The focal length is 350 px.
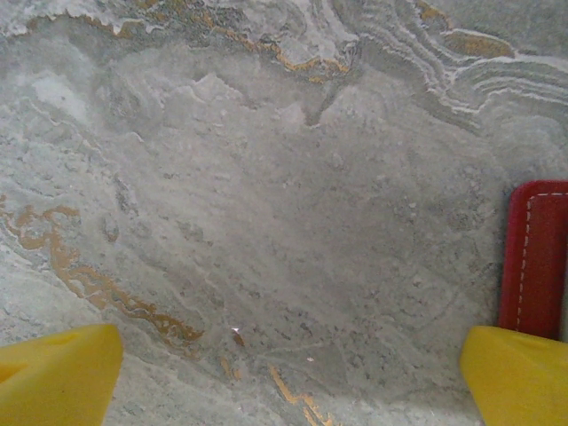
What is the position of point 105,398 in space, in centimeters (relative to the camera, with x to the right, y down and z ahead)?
(-4.6, 4.7, 8.7)

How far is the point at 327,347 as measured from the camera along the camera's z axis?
9.6 cm

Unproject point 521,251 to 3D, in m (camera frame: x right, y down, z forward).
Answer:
(0.057, 0.009, 0.085)

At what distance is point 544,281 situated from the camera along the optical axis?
8.5 centimetres

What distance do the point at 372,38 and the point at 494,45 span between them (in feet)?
0.093

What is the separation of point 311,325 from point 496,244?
0.052m

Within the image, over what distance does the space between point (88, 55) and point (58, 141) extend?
2.5cm

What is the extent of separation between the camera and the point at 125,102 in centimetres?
9.2

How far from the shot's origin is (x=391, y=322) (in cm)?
9.3

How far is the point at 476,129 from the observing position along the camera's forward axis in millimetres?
84

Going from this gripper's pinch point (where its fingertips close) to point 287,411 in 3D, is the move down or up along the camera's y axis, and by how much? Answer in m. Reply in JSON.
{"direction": "down", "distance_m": 0.022}

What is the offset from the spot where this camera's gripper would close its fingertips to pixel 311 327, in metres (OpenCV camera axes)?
(0.005, -0.004, 0.002)

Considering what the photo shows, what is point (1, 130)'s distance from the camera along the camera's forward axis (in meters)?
0.097

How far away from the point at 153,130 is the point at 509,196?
93 mm

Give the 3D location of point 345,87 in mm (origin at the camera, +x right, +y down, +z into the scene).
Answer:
(14, -31, 86)

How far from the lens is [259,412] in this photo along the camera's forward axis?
0.101m

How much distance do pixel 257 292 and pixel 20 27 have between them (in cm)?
9.5

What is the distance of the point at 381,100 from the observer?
0.085 meters

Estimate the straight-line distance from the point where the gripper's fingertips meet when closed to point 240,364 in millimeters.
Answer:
18

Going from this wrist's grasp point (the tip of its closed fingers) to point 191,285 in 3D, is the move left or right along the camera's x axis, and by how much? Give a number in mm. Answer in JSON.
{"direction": "left", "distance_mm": 28}

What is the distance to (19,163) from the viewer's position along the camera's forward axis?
0.098m
